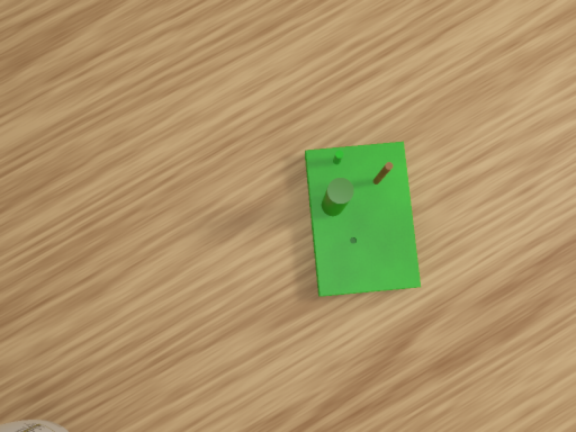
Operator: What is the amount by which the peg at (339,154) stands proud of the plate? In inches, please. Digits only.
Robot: 0.7
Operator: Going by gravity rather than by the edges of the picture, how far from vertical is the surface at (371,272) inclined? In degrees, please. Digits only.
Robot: 90
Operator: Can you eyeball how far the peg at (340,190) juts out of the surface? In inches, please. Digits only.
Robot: 2.1
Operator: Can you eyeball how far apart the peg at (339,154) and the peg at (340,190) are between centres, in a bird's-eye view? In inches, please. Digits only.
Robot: 1.1
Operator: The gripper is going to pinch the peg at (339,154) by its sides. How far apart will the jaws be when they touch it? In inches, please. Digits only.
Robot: 0.2
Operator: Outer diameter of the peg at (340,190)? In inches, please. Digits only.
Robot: 0.5
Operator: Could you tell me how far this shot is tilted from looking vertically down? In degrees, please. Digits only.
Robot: 7
